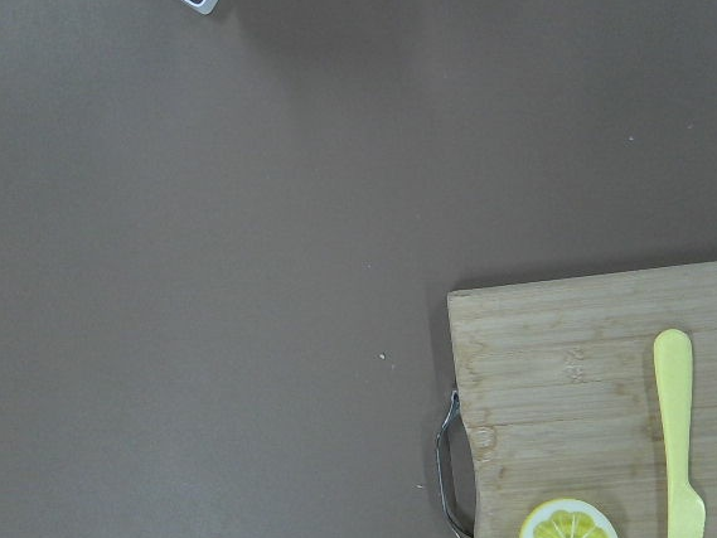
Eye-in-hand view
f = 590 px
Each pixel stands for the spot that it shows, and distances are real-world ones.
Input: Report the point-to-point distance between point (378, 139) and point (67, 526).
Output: 34.6 cm
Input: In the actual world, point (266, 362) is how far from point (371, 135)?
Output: 16.6 cm
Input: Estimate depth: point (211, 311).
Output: 39.6 cm
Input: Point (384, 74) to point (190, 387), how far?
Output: 24.5 cm
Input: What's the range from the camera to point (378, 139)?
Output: 37.8 cm
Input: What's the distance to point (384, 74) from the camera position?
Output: 37.5 cm
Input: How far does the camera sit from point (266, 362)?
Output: 39.5 cm
